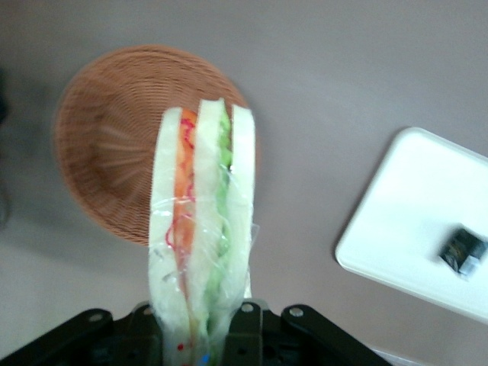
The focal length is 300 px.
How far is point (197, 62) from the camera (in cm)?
39.1
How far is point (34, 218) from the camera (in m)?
0.510
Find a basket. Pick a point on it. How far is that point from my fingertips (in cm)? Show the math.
Where the fingertips would meet: at (224, 281), depth ≈ 16.3 cm
Basket: at (114, 137), depth ≈ 46.1 cm
Forward = object depth - fingertip depth = 46.1 - 16.3 = 29.8 cm
Right of the fingertips ≈ -19.3 cm
Down from the fingertips ≈ -12.9 cm
Straight-line distance = sqrt(forward^2 + right^2 + down^2) = sqrt(29.8^2 + (-19.3)^2 + (-12.9)^2) = 37.8 cm
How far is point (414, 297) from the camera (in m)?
0.564
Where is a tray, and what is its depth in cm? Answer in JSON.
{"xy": [403, 221], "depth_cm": 51.7}
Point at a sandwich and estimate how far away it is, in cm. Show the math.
Position in the image: (201, 229)
Opposite edges: (149, 229), (251, 235)
Size in pixels = sqrt((251 - 149)^2 + (235 - 229)^2) = 102 px
Physical size ≈ 3.7 cm
Depth = focal length * physical size / size in pixels = 300 * 3.7 / 102 = 10.9 cm
